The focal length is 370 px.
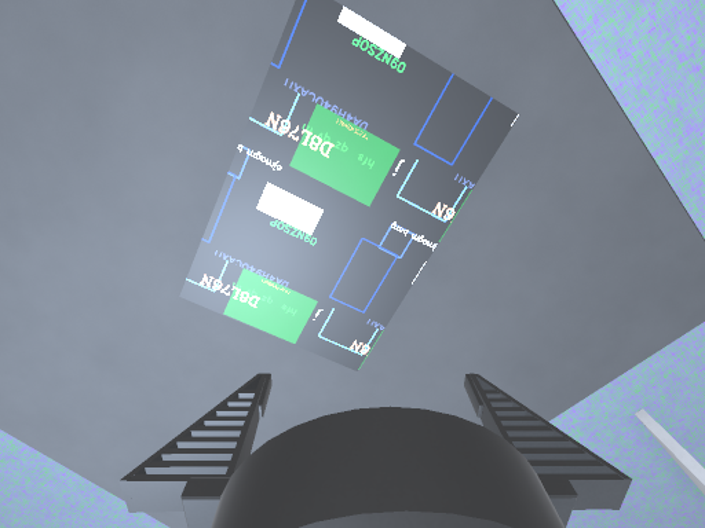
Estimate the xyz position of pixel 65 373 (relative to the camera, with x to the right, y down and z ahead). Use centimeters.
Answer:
(-25.4, 9.7, 32.8)

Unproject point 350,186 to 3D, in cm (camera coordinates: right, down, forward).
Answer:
(-0.1, -5.1, 24.4)

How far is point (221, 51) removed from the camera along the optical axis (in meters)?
0.240

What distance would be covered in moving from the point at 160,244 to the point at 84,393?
0.561ft

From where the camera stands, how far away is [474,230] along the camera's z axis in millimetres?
286

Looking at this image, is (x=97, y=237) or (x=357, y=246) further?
(x=97, y=237)

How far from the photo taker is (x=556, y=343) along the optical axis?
324 millimetres

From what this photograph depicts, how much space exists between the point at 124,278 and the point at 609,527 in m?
2.160

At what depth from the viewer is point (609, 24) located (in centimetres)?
92.4

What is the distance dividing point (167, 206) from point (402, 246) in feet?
0.578

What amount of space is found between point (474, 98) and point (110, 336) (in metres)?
0.335

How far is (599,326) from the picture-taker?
1.046 ft

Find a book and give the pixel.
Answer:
(342, 184)

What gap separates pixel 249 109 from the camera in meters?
0.252

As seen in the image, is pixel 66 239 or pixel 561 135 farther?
pixel 66 239

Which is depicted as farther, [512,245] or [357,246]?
[512,245]

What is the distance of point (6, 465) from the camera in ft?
4.674

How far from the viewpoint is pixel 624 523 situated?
1.598 meters
